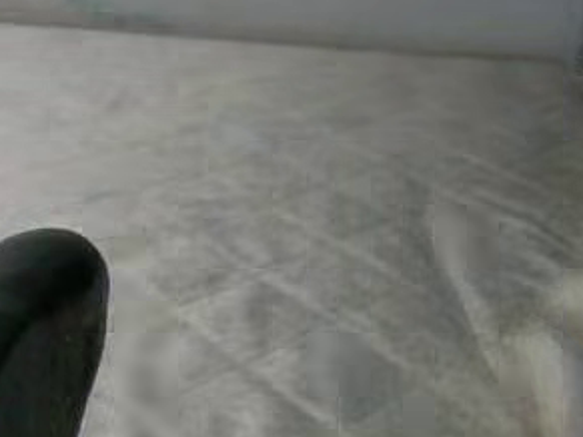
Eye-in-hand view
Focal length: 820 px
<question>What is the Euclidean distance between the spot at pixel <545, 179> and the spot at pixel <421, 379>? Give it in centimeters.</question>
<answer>40.2 cm.</answer>
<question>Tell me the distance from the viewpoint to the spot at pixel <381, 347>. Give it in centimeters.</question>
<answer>64.8 cm.</answer>
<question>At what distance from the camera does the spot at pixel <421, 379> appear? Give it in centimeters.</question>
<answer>61.8 cm.</answer>
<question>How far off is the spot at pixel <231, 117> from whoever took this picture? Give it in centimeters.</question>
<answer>102.8 cm.</answer>
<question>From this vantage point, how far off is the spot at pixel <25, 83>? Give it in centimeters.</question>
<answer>107.7 cm.</answer>
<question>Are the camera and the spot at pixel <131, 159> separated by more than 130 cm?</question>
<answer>No.</answer>
